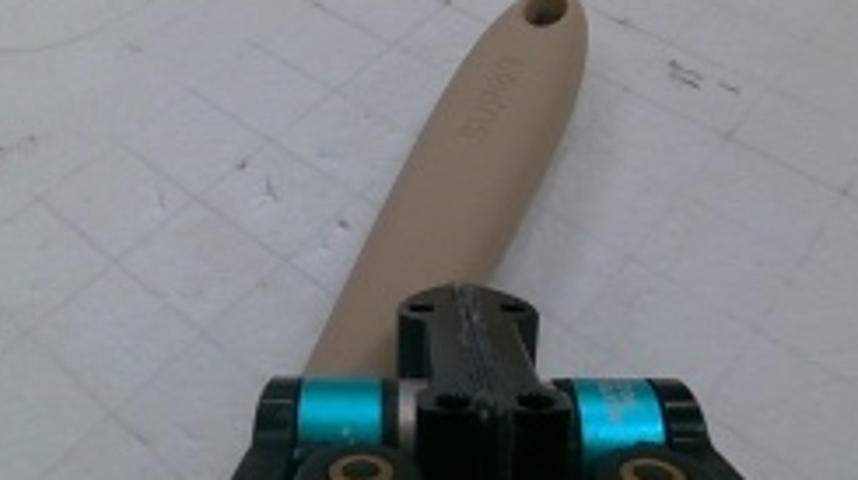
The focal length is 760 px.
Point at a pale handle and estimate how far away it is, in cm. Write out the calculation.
Position in the image: (471, 176)
Endpoints: (404, 165), (515, 223)
Apparent size = sqrt((515 - 404)^2 + (223 - 165)^2) = 125 px
Physical size: about 2.1 cm
Distance = focal length * physical size / apparent size = 760 * 2.1 / 125 = 12.8 cm
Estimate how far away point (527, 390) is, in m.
0.076
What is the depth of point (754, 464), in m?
0.113
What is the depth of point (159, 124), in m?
0.156
